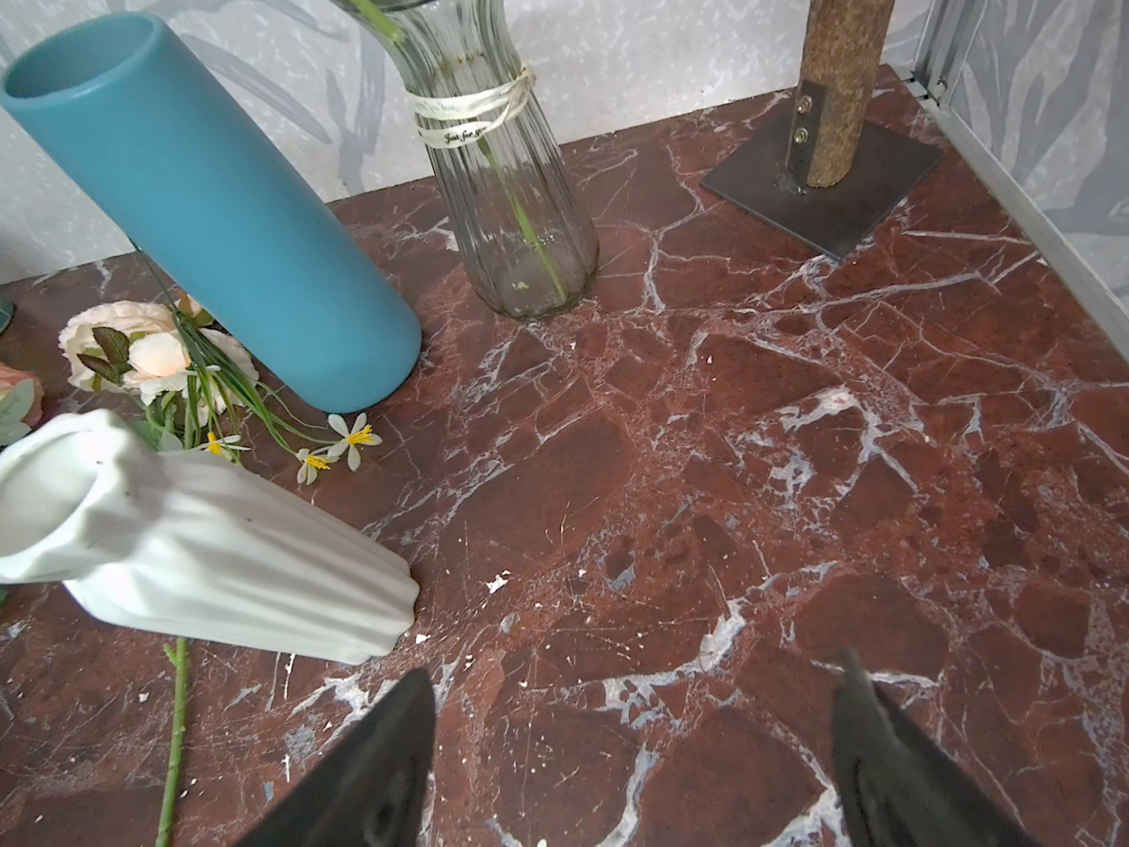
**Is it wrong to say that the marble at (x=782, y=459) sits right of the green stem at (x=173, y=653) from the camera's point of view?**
No

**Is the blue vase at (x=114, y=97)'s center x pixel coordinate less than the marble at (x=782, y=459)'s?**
Yes

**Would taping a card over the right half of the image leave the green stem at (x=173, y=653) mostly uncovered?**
Yes

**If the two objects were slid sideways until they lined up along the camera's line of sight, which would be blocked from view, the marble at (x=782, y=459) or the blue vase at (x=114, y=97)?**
The marble

